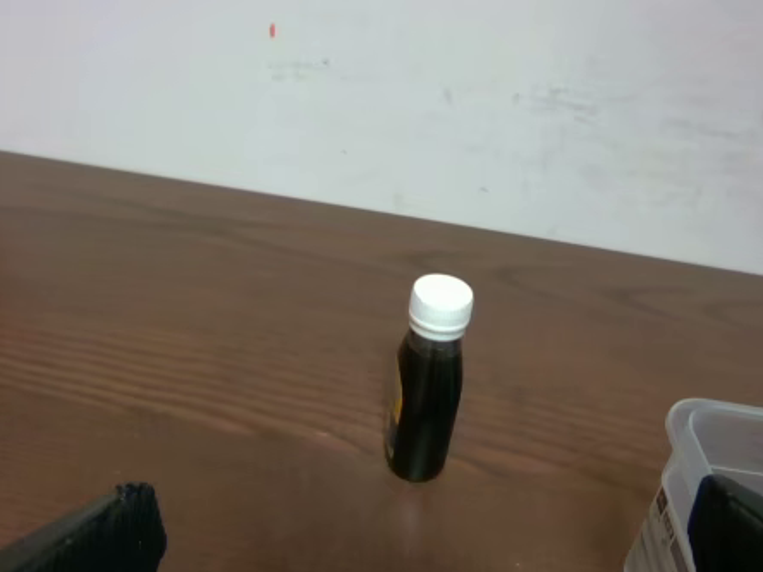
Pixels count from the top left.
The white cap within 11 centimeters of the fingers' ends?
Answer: no
